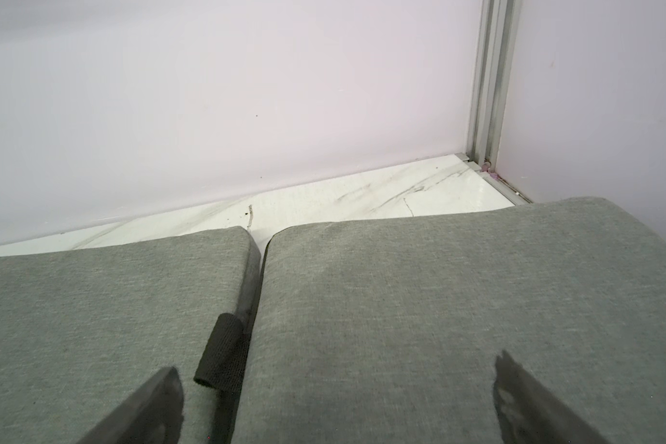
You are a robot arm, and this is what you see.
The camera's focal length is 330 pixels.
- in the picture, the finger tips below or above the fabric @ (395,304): below
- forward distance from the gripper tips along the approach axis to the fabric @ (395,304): 10.2 centimetres
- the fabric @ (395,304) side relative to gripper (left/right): right
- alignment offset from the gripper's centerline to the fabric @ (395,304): 3.9 centimetres right, 6.6 centimetres down
